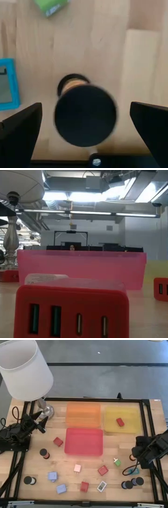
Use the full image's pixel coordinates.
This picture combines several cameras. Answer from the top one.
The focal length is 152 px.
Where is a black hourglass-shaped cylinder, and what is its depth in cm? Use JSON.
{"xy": [84, 112], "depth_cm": 9.9}
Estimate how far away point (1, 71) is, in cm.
17.8
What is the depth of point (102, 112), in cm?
10.0
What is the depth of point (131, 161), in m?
0.20
